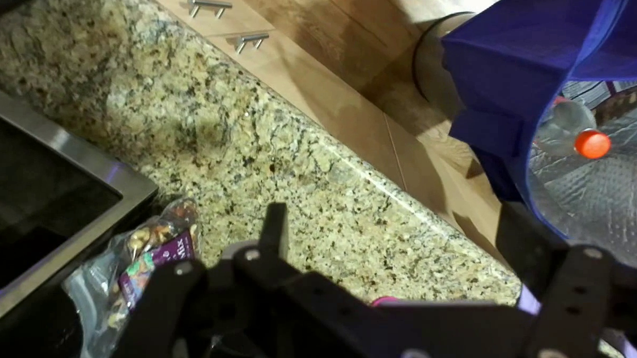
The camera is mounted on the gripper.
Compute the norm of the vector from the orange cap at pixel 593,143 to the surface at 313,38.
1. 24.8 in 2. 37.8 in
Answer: 2. 37.8 in
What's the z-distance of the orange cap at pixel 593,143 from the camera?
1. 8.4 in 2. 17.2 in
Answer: 2. 17.2 in
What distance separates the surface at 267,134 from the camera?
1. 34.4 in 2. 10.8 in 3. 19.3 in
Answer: 3. 19.3 in
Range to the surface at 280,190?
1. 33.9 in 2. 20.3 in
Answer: 2. 20.3 in
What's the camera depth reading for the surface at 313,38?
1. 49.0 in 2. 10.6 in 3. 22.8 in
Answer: 1. 49.0 in
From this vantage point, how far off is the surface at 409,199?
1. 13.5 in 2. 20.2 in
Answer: 2. 20.2 in
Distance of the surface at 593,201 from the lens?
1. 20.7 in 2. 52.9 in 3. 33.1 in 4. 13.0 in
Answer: 1. 20.7 in
